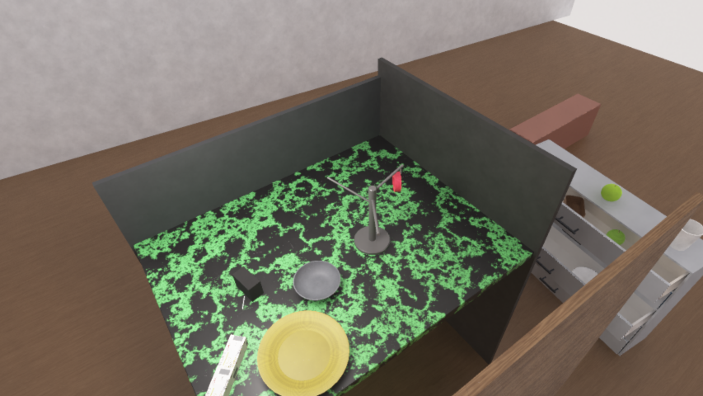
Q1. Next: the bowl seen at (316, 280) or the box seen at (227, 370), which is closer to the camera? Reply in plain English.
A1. The box sits closer.

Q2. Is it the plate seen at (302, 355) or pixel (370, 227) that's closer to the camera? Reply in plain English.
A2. Pretty sure it's the plate seen at (302, 355).

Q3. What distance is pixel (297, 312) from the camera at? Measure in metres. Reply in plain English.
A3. 1.21 meters, roughly.

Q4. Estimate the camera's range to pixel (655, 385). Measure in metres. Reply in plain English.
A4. Pixel (655, 385) sits about 1.83 meters away.

